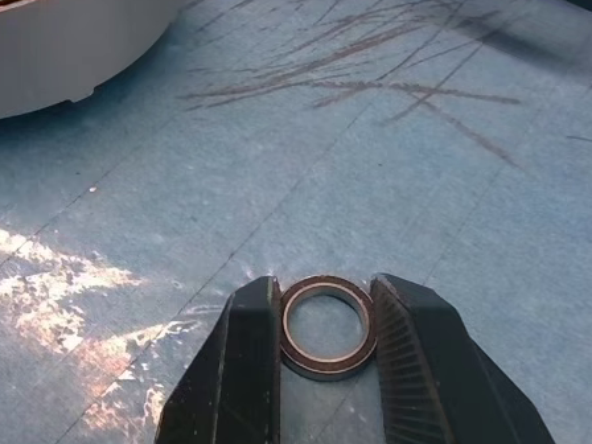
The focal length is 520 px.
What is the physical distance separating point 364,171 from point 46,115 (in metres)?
0.08

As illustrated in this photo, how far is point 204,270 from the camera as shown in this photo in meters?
0.11

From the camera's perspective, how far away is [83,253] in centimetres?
11.0

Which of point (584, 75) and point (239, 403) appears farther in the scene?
point (584, 75)

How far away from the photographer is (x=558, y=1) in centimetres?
16.5

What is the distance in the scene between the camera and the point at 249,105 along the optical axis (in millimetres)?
136

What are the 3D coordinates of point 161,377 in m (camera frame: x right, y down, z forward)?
(-0.026, 0.030, 0.097)

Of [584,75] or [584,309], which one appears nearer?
[584,309]

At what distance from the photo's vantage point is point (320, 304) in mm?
107

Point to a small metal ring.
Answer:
(327, 328)

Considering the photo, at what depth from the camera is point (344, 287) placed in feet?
0.35

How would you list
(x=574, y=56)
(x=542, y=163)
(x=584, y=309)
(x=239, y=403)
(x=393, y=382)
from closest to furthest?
1. (x=239, y=403)
2. (x=393, y=382)
3. (x=584, y=309)
4. (x=542, y=163)
5. (x=574, y=56)

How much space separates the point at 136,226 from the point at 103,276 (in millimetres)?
14

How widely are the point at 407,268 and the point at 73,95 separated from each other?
3.35 inches

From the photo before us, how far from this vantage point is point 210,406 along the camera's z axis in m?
0.07

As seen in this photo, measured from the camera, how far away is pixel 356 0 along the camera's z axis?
0.532 feet

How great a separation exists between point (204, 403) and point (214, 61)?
0.10 meters

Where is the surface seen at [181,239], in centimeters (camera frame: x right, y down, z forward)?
(-2.5, 0.4, 11.3)
